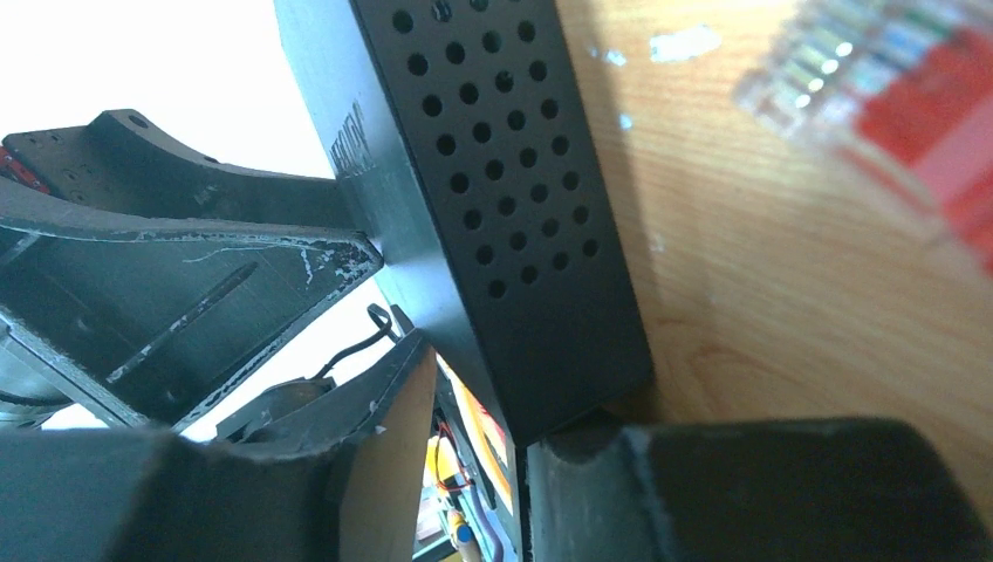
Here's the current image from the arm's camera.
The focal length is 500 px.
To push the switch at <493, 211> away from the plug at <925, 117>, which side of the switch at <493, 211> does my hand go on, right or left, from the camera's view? right
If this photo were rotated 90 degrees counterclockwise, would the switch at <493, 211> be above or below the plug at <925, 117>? below
